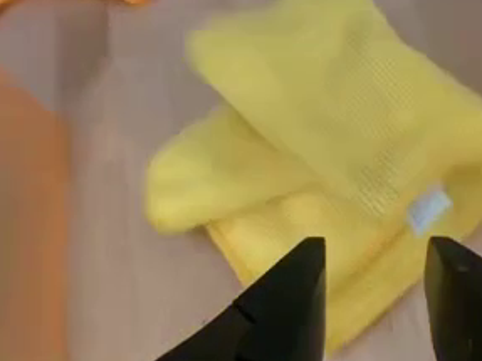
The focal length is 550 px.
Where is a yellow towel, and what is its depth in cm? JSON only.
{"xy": [345, 156], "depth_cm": 21.5}
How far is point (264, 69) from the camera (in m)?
0.228
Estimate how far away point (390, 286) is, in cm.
23.2
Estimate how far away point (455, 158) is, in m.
0.212
